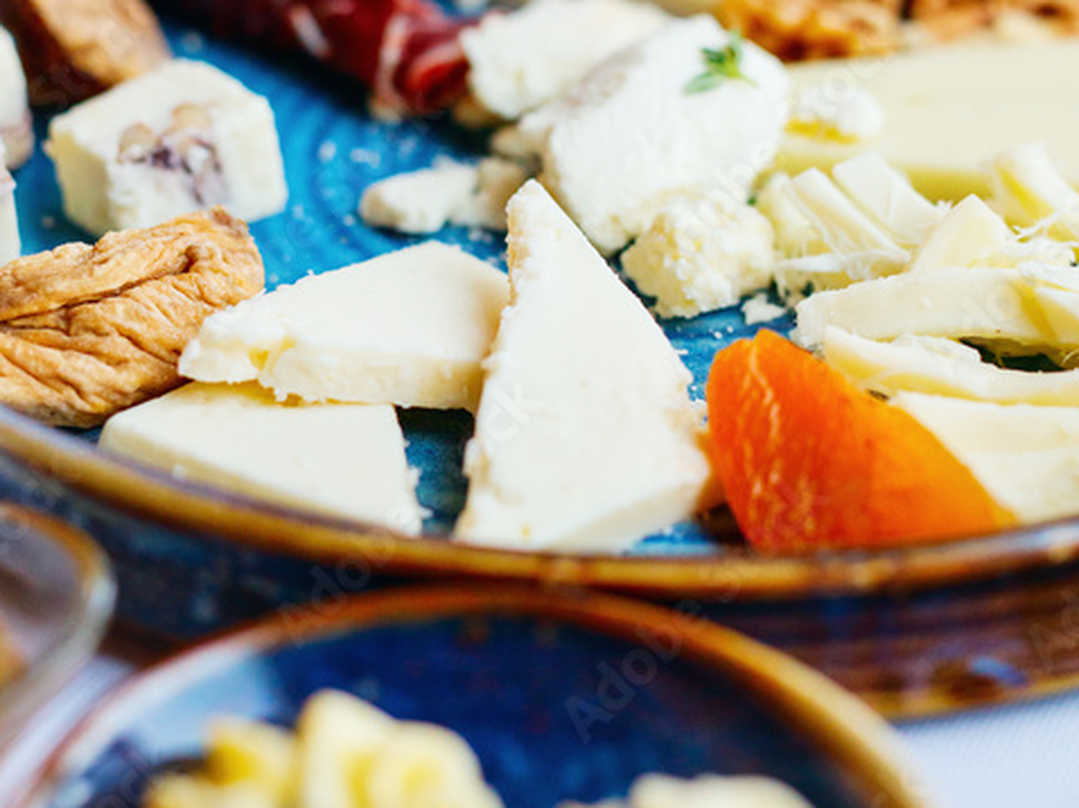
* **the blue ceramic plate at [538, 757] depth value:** 38 centimetres.
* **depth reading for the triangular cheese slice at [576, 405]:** 43 centimetres.
